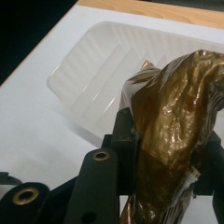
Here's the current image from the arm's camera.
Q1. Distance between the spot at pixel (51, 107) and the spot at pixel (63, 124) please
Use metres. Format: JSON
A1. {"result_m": 0.053}

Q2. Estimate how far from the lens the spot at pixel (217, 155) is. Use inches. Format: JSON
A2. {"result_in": 2.8}

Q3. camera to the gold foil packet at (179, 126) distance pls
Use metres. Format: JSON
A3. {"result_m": 0.067}

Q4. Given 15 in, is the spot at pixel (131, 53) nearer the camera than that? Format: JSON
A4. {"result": true}

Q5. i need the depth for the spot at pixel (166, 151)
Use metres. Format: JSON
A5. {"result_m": 0.067}

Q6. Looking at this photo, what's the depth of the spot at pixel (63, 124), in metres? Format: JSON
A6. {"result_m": 0.363}

